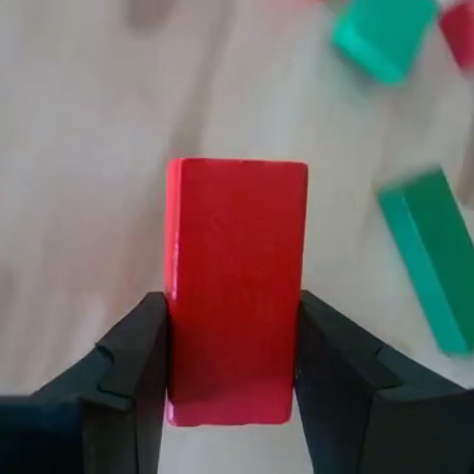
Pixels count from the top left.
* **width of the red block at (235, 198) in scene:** 1.2 inches
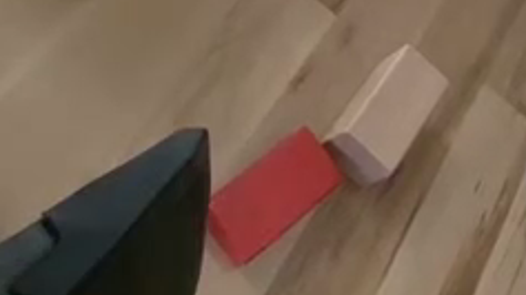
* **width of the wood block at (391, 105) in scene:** 1.3 inches
